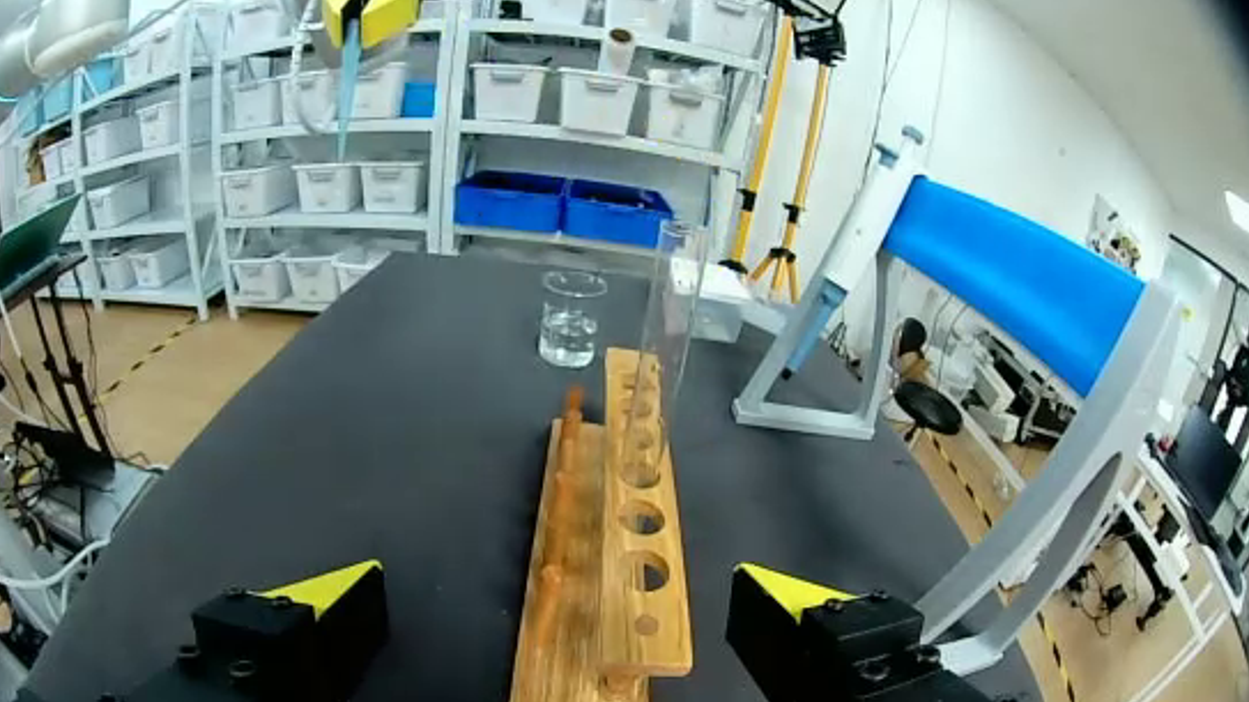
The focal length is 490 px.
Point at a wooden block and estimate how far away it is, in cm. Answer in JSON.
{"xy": [647, 597], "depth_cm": 17.8}
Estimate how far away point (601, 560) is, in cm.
19.3
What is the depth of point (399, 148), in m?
2.078
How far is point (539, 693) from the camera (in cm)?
20.2
